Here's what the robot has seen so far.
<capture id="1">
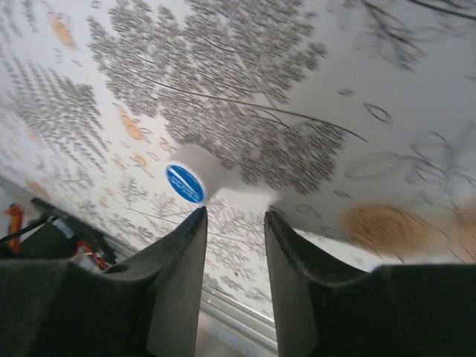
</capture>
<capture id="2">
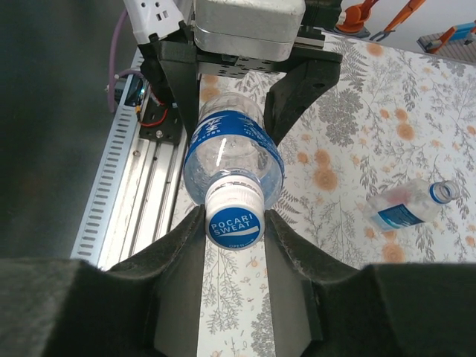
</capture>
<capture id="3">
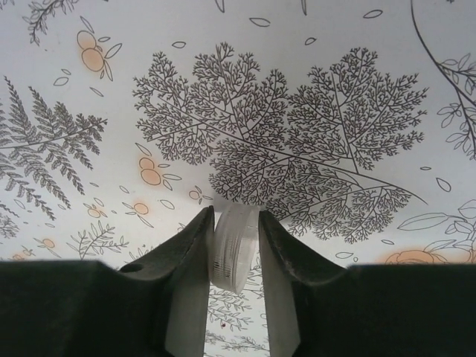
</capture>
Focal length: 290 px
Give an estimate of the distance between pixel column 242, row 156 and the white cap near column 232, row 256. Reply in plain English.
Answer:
Just about 4.6 centimetres.
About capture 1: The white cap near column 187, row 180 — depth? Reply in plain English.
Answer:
Somewhere near 14.3 centimetres.
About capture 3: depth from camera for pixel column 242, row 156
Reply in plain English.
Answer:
It's about 13.5 centimetres away.
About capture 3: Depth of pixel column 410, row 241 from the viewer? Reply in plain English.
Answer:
It's roughly 13.9 centimetres from the lens.
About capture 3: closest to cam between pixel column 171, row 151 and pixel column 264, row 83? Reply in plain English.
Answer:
The nearer one is pixel column 264, row 83.
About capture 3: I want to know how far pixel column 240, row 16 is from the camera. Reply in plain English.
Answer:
That's 10.6 centimetres.
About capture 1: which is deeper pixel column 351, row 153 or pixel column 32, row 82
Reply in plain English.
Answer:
Pixel column 32, row 82 is the farther one.
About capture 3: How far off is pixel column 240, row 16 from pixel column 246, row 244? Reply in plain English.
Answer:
9.9 centimetres
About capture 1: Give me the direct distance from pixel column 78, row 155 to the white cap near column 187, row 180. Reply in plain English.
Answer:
Approximately 15.3 centimetres.
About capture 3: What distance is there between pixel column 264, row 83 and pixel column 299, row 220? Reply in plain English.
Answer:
Just about 6.9 centimetres.
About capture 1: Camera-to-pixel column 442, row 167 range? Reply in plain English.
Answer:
Approximately 8.7 centimetres.
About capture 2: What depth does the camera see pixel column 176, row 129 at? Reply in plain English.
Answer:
Looks like 51.3 centimetres.
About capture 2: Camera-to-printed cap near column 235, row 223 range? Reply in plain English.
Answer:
About 13.6 centimetres from the camera.
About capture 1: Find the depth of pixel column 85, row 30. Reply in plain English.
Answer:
Its depth is about 14.0 centimetres.
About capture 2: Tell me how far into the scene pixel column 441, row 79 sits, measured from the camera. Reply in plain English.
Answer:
Maybe 67.2 centimetres.
